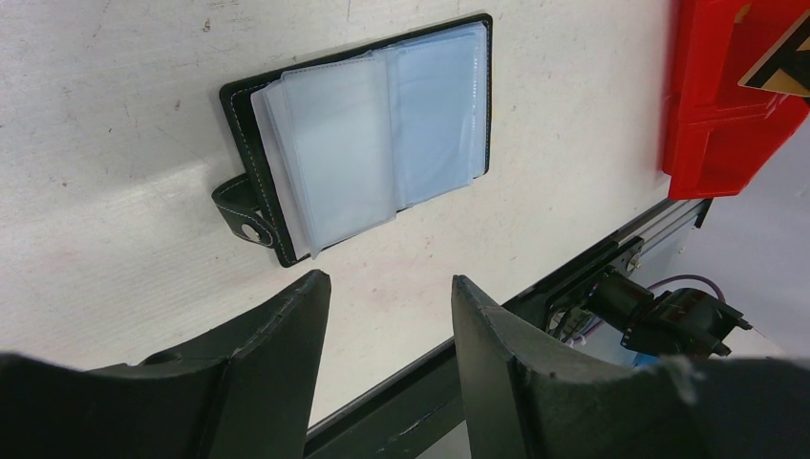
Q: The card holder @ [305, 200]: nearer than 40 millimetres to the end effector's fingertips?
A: No
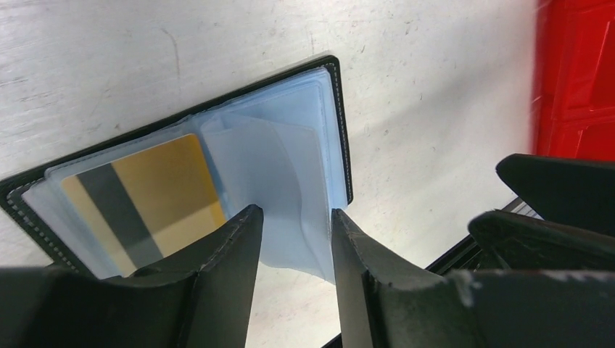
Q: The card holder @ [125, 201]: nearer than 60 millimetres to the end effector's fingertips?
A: No
